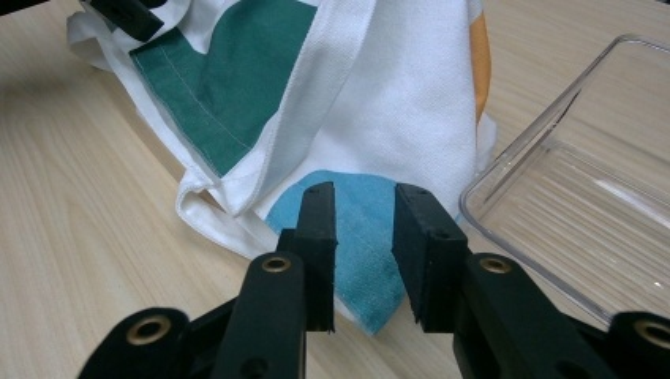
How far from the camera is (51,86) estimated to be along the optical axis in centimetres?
29.3

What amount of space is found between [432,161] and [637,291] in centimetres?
13.0

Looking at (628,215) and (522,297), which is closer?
(522,297)

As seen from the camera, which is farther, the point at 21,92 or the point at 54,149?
the point at 21,92

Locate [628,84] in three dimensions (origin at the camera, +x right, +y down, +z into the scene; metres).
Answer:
(0.238, -0.086, 0.275)

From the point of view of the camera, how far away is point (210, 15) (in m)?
0.27

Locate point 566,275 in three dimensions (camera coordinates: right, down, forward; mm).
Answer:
(124, 45, 181)

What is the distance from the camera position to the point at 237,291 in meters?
0.18

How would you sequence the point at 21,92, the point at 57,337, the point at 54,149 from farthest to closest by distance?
the point at 21,92 > the point at 54,149 > the point at 57,337

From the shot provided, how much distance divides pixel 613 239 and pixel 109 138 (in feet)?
1.11

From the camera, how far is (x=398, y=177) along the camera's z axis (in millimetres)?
165

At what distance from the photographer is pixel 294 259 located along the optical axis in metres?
0.07

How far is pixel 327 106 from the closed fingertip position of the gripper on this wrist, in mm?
66

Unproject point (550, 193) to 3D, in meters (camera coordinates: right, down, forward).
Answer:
(0.136, 0.002, 0.213)

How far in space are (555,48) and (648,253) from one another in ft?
0.67

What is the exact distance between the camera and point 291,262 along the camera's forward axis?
0.230ft

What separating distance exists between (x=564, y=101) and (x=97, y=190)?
0.895 feet

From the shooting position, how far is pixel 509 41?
31.5cm

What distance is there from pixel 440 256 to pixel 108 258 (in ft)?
0.64

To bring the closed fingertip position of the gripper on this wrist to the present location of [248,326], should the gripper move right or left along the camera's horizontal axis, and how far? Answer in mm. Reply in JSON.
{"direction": "left", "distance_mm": 22}

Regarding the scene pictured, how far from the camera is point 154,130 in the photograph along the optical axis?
0.772ft

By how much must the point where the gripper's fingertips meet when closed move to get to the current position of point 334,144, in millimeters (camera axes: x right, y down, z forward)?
(-9, -32, 62)

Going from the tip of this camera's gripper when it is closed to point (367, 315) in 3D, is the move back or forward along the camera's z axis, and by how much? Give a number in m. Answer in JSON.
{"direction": "forward", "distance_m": 0.028}

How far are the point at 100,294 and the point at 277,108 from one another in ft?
0.48

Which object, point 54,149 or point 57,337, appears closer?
point 57,337

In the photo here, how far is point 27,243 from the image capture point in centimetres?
20.3

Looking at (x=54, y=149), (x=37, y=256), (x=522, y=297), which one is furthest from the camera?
(x=54, y=149)
